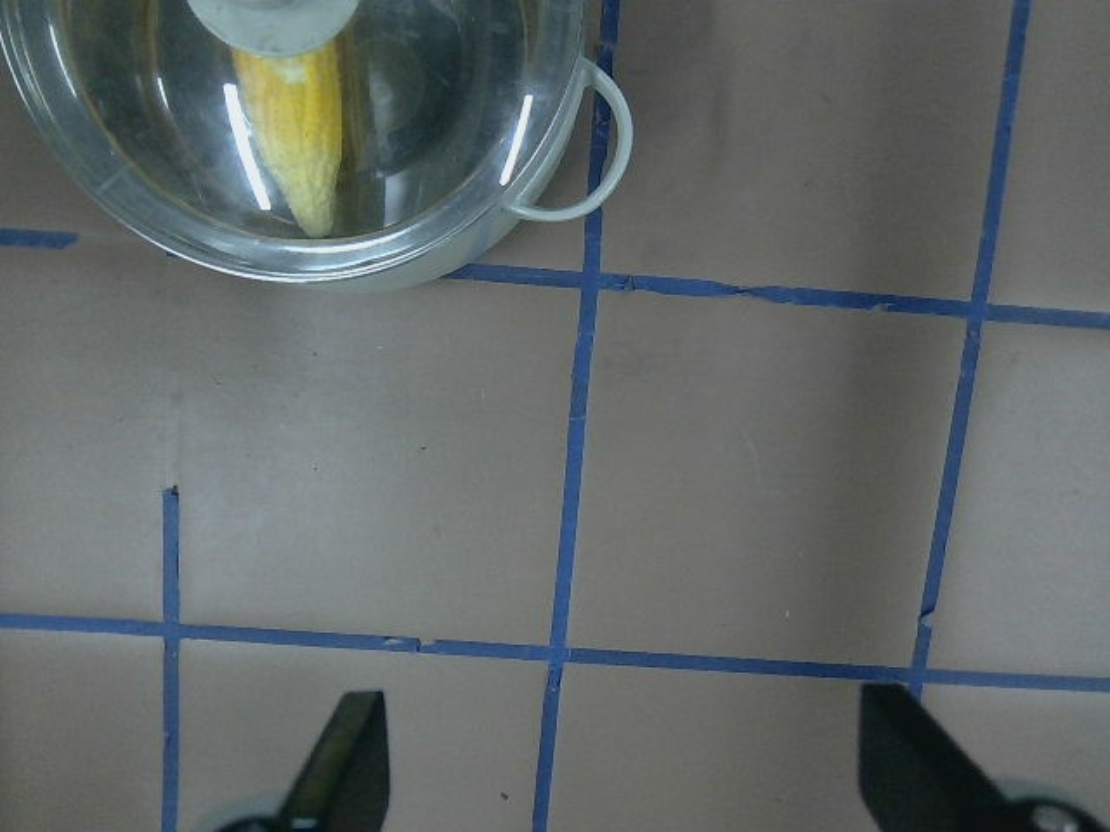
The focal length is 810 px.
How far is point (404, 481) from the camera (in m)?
0.49
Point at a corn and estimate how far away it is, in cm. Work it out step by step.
Position in the image: (290, 94)
Edge pixels: (258, 144), (341, 137)
Apparent span = sqrt((341 - 258)^2 + (144 - 137)^2) = 83 px
Physical span: about 3.8 cm
Distance from the camera = focal length * physical span / apparent span = 810 * 3.8 / 83 = 37.1 cm
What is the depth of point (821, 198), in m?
0.47
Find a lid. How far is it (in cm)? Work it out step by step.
Position in the image: (271, 160)
Edge pixels: (51, 141), (554, 141)
Apparent span = 554 - 51 = 503 px
Physical span: about 21.2 cm
Distance from the camera = focal length * physical span / apparent span = 810 * 21.2 / 503 = 34.1 cm
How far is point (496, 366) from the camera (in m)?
0.48
